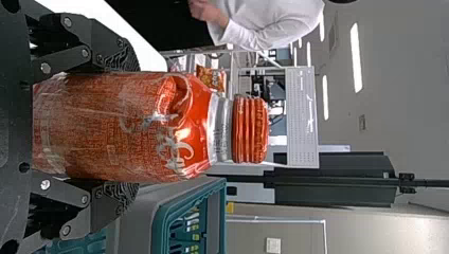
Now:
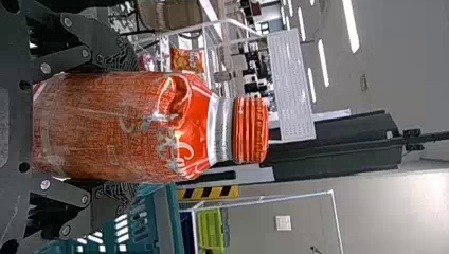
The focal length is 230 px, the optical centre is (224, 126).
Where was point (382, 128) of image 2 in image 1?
[380, 168]
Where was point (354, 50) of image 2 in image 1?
[357, 89]
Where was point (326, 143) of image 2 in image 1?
[328, 174]
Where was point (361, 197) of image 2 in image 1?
[351, 231]
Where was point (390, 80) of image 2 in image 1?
[387, 124]
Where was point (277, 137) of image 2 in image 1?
[283, 161]
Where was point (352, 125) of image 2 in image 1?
[353, 161]
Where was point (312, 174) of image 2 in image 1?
[311, 201]
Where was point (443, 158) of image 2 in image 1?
[430, 204]
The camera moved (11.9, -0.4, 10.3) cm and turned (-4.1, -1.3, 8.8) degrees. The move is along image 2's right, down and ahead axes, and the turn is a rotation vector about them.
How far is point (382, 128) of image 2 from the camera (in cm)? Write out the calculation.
Match in image 1: (380, 168)
Lens distortion: small
Corrected for the turn = (380, 168) rotated by (4.1, 1.3, -8.8) degrees = (390, 127)
Disparity in x = 390 - 382 = 8 px, too small to triangulate
Depth by eye ≈ 127.2 cm
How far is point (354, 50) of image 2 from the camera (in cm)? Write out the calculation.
Match in image 1: (357, 89)
Lens distortion: small
Corrected for the turn = (357, 89) rotated by (4.1, 1.3, -8.8) degrees = (358, 50)
Disparity in x = 358 - 354 = 4 px, too small to triangulate
Depth by eye ≈ 395.5 cm
